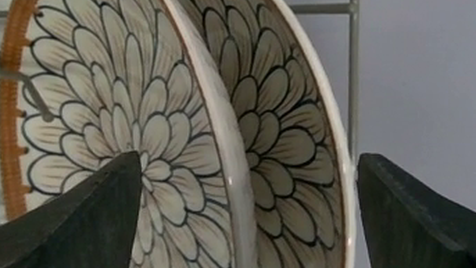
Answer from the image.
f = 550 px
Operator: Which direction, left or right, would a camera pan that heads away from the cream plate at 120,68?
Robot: right
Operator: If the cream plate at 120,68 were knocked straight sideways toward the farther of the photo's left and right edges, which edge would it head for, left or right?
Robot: right
